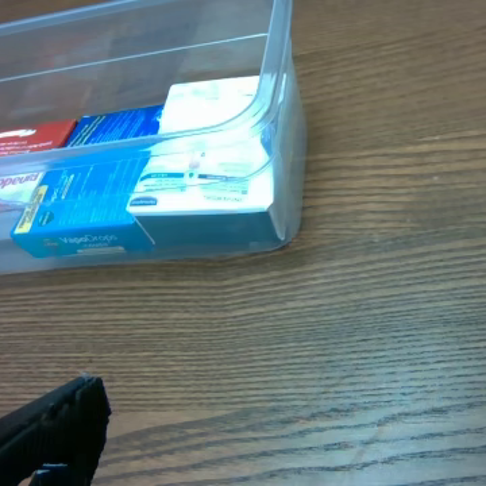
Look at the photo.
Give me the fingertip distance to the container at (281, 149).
About 0.176 metres
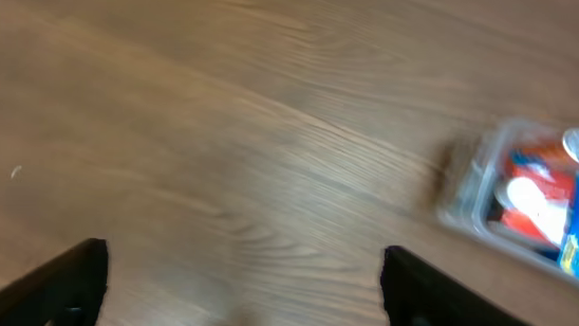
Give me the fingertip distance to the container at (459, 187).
About 0.394 metres
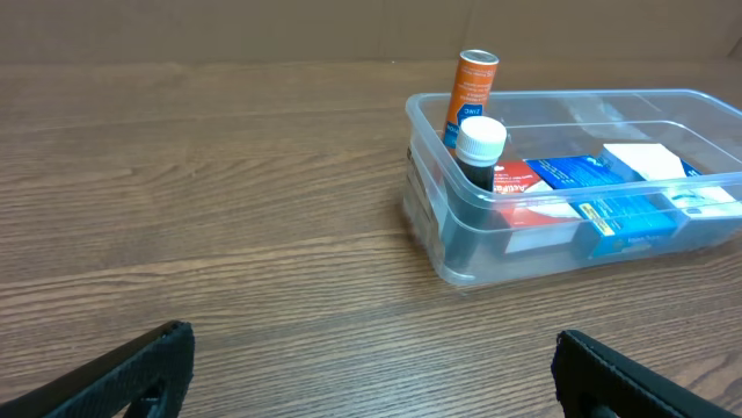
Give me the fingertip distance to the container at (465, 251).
About 0.175 metres
